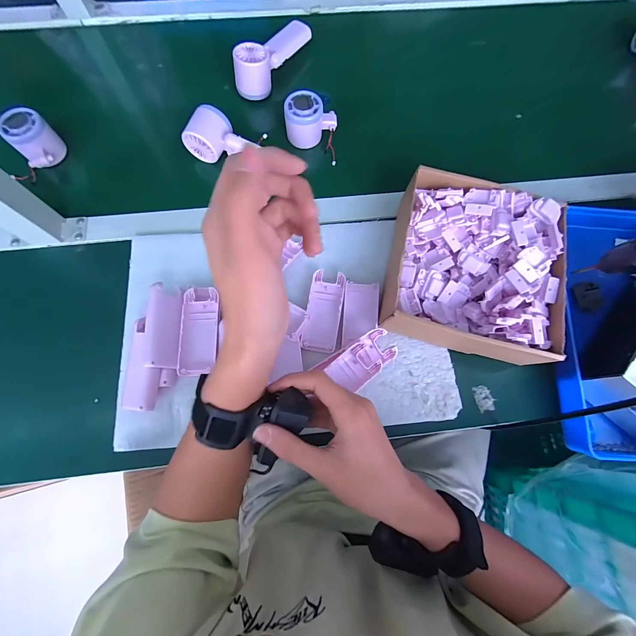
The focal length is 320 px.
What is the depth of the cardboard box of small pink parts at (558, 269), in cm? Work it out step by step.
Edge pixels: (469, 176), (469, 354)
Physical size ≈ 22.3 cm
Size in pixels = 354 − 176 = 178 px
Distance from the camera = focal length × physical size / size in pixels = 320 × 22.3 / 178 = 40.1 cm
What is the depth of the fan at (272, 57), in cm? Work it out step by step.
Edge pixels: (298, 20), (241, 97)
Physical size ≈ 15.5 cm
Size in pixels = √((298 − 241)² + (97 − 20)²) = 96 px
Distance from the camera = focal length × physical size / size in pixels = 320 × 15.5 / 96 = 51.7 cm
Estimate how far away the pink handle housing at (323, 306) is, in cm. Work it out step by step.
Edge pixels: (338, 272), (324, 353)
Physical size ≈ 10.5 cm
Size in pixels = √((338 − 324)² + (353 − 272)²) = 82 px
Distance from the camera = focal length × physical size / size in pixels = 320 × 10.5 / 82 = 41.0 cm
